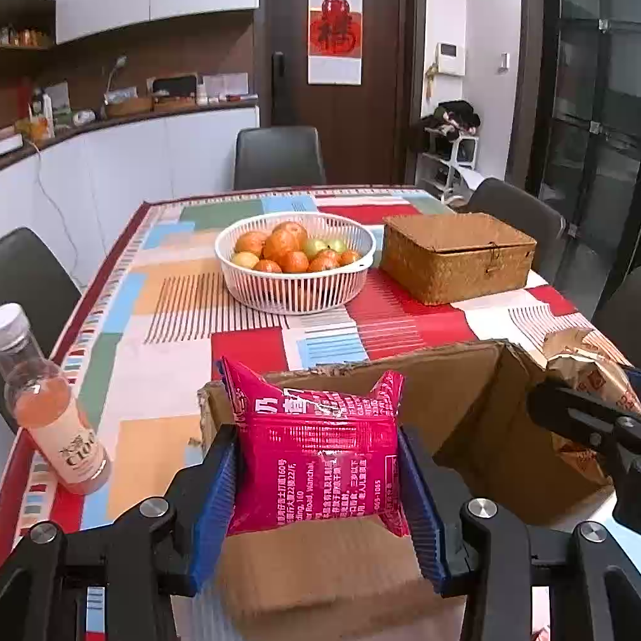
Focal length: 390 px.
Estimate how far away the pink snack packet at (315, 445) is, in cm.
11.0
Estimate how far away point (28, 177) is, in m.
1.04
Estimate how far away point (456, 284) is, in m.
0.58
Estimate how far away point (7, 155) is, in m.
0.91
